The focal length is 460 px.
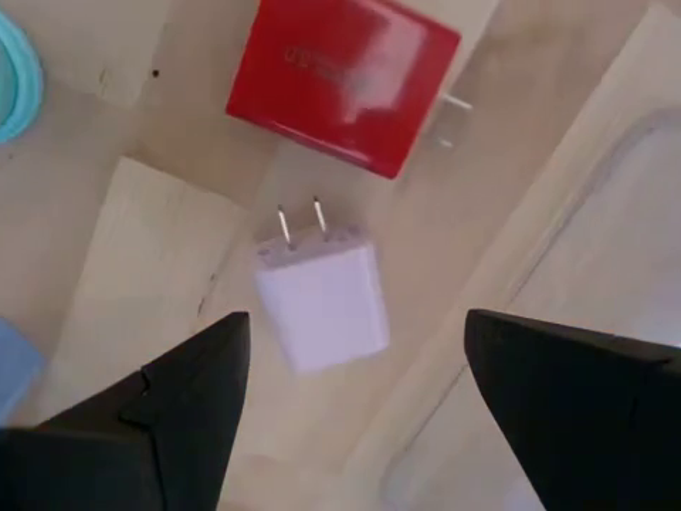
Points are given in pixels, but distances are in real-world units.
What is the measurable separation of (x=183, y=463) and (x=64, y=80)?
13.0 cm

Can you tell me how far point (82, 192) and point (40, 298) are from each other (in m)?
0.048

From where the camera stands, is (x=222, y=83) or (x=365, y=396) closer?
(x=222, y=83)

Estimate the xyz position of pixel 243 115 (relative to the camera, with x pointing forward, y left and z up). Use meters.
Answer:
(0.128, 0.027, 0.039)

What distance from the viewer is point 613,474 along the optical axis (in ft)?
0.210

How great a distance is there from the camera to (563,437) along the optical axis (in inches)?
2.92

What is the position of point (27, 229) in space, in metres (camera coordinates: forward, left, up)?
(0.158, 0.111, 0.009)

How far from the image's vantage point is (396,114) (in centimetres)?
13.4

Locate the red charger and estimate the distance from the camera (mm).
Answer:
(344, 81), 128 mm

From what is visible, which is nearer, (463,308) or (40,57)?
(40,57)

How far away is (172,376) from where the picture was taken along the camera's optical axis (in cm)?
7.0

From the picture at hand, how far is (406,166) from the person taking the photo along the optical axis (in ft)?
0.555

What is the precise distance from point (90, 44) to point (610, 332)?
0.784 feet

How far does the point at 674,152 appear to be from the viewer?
7.20 inches

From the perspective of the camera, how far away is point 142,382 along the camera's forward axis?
0.225ft

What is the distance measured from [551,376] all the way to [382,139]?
8.3 cm

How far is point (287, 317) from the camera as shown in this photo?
0.551 ft

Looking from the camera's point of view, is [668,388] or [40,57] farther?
[40,57]
